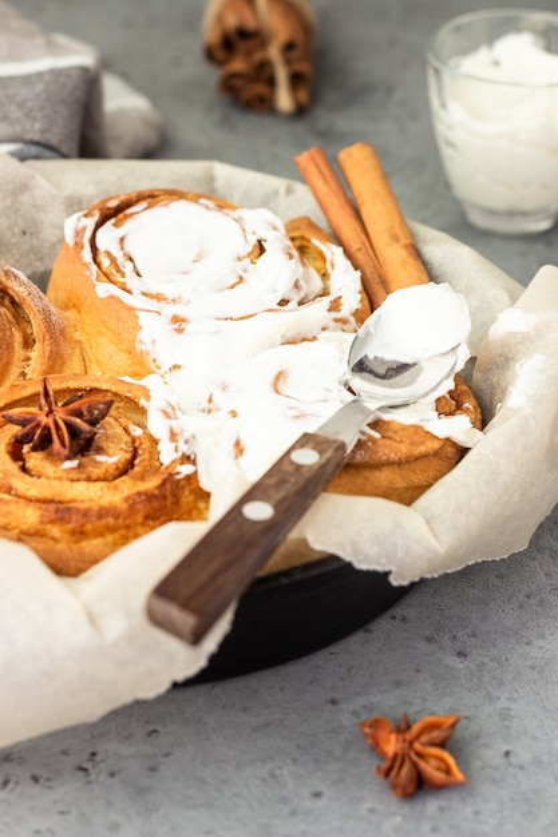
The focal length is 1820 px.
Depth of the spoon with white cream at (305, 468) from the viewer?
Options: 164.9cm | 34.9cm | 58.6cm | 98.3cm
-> 58.6cm
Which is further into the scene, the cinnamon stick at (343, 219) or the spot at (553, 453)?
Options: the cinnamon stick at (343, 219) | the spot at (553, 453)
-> the cinnamon stick at (343, 219)
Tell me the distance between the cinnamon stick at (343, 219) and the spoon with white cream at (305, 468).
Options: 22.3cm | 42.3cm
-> 22.3cm
